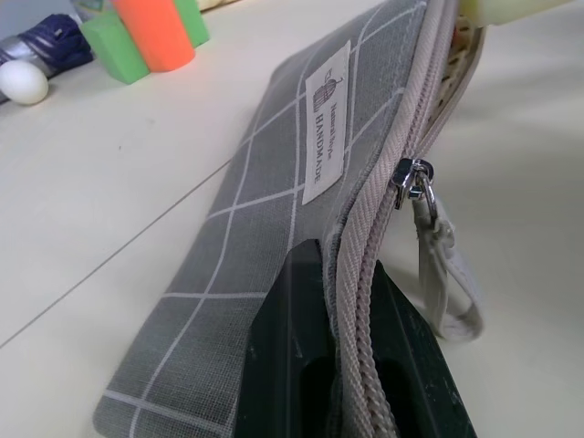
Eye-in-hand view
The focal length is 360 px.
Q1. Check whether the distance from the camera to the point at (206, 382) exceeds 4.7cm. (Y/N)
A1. Y

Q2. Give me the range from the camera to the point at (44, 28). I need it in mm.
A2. Approximately 397mm.

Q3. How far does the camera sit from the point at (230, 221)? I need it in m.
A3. Its depth is about 0.156m.

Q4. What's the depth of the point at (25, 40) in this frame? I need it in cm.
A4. Looks like 39.4cm.

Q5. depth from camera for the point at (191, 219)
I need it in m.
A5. Around 0.188m.

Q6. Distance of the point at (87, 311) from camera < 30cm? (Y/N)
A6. Y

